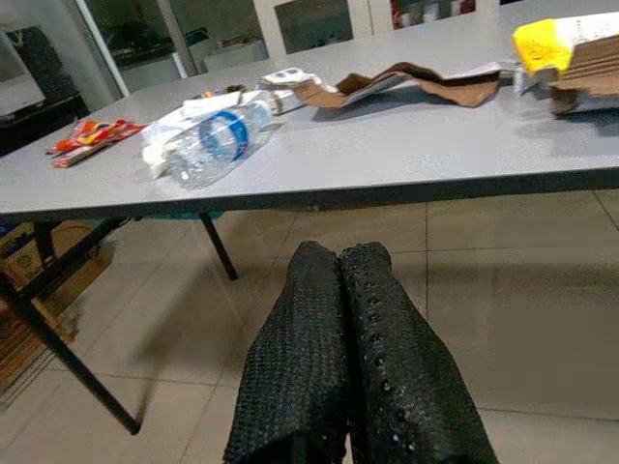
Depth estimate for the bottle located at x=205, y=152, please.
0.393 meters
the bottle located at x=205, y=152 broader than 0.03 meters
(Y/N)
Y
